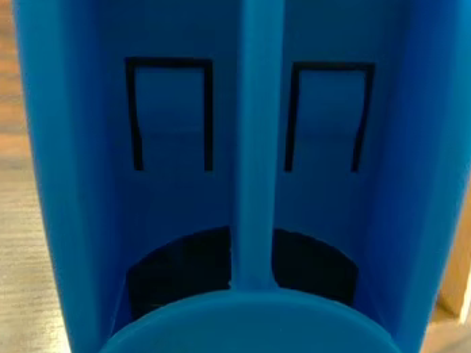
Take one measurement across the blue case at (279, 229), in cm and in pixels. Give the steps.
Physical span ~ 5.6 cm
Edges: (48, 229), (454, 229)
Span in the image = 454 - 48 = 406 px
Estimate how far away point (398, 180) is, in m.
0.065
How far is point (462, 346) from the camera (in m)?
0.422
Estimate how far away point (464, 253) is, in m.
0.249
